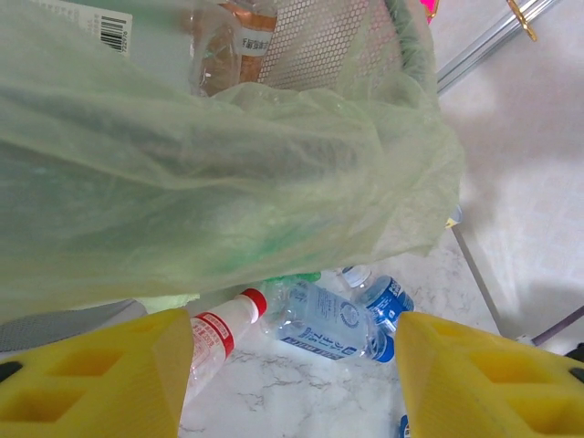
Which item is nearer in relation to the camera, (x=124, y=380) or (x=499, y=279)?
(x=124, y=380)

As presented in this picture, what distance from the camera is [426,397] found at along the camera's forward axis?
7.4 cm

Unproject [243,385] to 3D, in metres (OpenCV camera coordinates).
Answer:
(-0.044, 0.156, 0.330)

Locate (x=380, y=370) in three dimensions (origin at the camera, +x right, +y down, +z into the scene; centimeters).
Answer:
(11.2, 19.0, 44.3)

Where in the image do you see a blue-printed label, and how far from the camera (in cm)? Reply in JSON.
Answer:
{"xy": [324, 324], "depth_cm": 34.8}

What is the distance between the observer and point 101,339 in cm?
7.4

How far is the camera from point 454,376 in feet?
0.20

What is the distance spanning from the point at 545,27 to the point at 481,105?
16.7 centimetres

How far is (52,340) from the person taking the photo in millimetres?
243

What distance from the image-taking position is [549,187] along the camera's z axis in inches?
26.26

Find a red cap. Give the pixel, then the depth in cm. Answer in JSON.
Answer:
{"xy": [258, 301], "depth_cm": 34.8}

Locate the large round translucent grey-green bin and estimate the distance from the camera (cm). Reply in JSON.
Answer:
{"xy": [319, 41], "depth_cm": 20.7}

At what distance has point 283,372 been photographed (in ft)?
1.18

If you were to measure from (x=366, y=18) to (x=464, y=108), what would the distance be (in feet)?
2.36

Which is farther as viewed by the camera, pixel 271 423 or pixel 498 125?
pixel 498 125

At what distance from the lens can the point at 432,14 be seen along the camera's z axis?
20.58 inches

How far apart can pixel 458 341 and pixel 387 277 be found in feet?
1.26

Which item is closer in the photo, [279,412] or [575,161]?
[279,412]

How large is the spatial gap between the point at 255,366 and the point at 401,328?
0.29 meters

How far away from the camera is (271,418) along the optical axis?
33.2 centimetres
